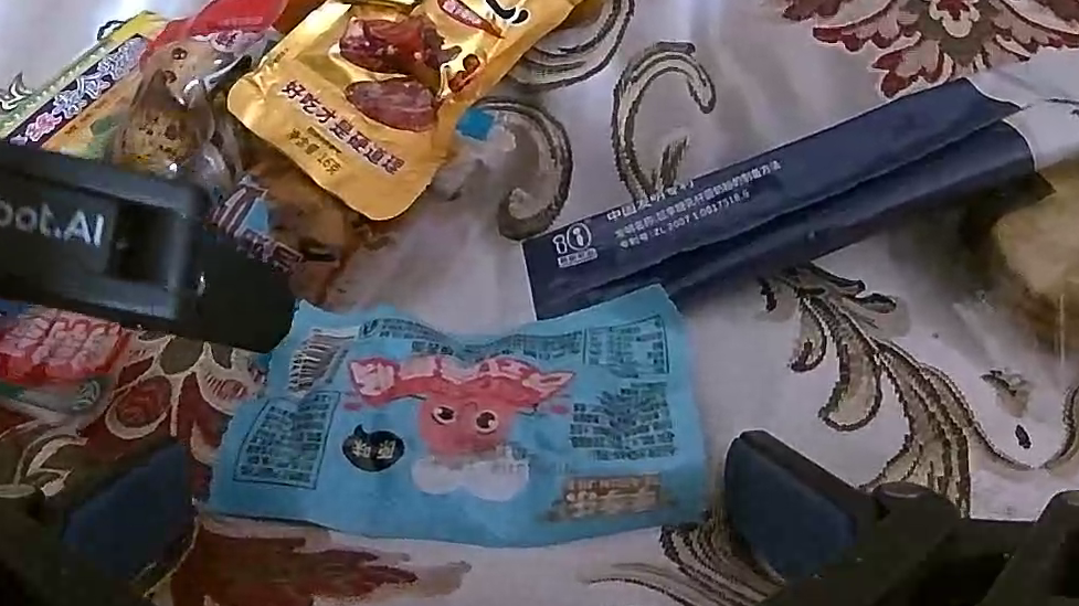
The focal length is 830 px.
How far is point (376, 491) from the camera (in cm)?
13.9
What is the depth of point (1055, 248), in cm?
15.2
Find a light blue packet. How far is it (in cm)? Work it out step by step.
Location: (390, 427)
Opposite edges: (226, 435), (697, 411)
Apparent span = sqrt((697 - 226)^2 + (435 - 411)^2) = 472 px
Physical span: about 8.9 cm
Distance from the camera = focal length * physical span / apparent span = 830 * 8.9 / 472 = 15.7 cm
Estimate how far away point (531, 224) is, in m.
0.218
